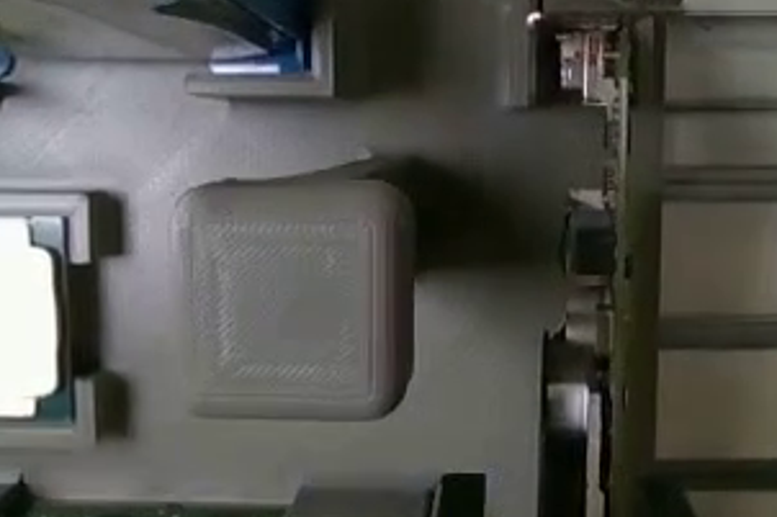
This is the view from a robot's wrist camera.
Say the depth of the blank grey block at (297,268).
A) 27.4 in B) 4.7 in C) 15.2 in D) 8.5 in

B)

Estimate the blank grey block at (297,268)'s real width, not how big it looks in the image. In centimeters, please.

2.8 cm.

